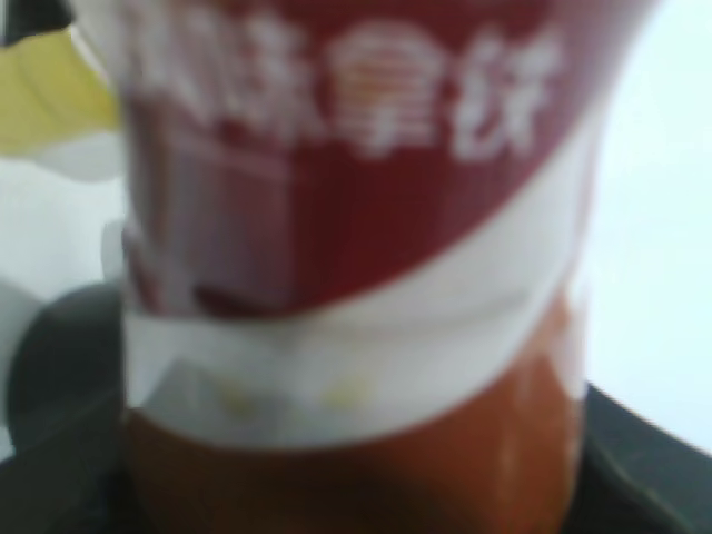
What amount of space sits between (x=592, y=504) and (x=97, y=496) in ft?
0.187

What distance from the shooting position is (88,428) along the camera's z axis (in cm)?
7.7

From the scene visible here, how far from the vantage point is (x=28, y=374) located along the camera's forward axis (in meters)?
0.176

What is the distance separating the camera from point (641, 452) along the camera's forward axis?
0.235ft

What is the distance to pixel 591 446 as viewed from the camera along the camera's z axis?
7.3 centimetres

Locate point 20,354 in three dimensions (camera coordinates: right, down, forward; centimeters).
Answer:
(-10.8, 3.4, 17.6)

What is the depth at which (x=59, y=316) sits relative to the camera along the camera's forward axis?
0.626 ft

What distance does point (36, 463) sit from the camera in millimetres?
69

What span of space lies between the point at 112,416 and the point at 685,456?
79 mm

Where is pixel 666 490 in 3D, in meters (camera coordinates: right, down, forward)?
(0.035, 0.028, 0.062)

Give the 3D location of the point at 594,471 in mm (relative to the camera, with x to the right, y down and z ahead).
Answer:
(29, 27, 67)

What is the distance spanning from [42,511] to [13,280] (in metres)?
0.149

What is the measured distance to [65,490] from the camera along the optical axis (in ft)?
0.206

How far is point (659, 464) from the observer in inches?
2.69

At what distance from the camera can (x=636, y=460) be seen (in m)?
0.070

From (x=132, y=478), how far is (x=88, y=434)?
1.4cm

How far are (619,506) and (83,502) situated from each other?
5.8 centimetres

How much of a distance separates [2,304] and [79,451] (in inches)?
5.15
